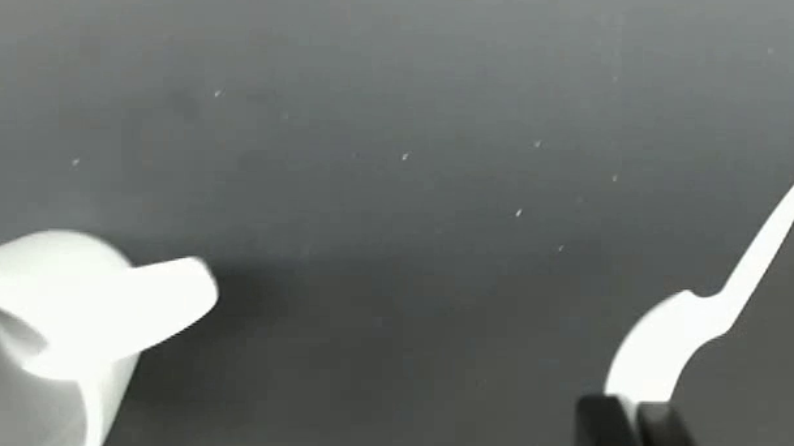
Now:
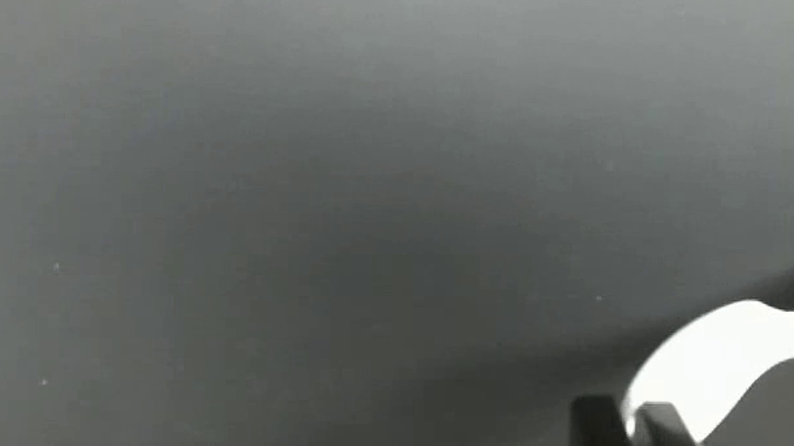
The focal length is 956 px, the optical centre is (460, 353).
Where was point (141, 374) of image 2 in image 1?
[212, 48]
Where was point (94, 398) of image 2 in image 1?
[184, 59]
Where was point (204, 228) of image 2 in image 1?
out of view
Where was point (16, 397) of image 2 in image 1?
[139, 52]
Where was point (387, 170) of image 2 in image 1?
out of view
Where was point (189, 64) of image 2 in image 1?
out of view
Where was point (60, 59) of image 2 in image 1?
out of view
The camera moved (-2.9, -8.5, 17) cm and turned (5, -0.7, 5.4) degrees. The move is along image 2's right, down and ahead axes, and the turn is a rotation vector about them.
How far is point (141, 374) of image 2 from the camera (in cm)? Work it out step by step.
In image 1: (212, 48)
Lens distortion: small
Without the rotation = (212, 48) rotated by (-5, 0.7, -5.4) degrees = (207, 162)
Parallax in y = 162 - 374 = -212 px
Pixels from centre = 162 - 353 = -191 px
Depth = (focal length * move down - pixels from centre * move ahead) / parallax = (956 * (-8.5) - (-191) * 17) / (-212) = (-8126 - (-3247)) / (-212) = -4879 / (-212) = 23.0 cm
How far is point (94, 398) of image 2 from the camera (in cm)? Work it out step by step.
In image 1: (184, 59)
Lens distortion: small
Without the rotation = (184, 59) rotated by (-5, 0.7, -5.4) degrees = (180, 175)
Parallax in y = 175 - 398 = -223 px
Pixels from centre = 175 - 353 = -178 px
Depth = (focal length * move down - pixels from centre * move ahead) / parallax = (956 * (-8.5) - (-178) * 17) / (-223) = (-8126 - (-3026)) / (-223) = -5100 / (-223) = 22.9 cm
